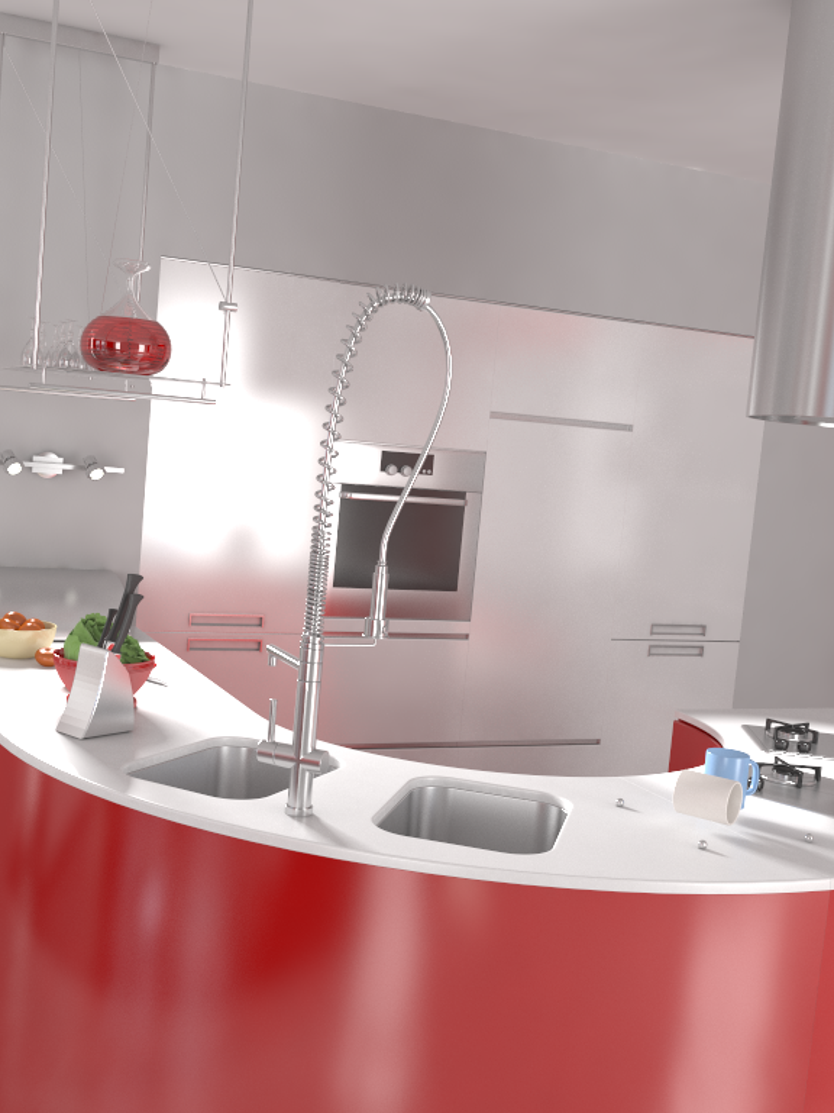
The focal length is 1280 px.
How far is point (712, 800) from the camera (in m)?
2.291
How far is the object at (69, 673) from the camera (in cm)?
290.8
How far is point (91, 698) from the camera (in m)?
2.613
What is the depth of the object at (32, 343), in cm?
337.5
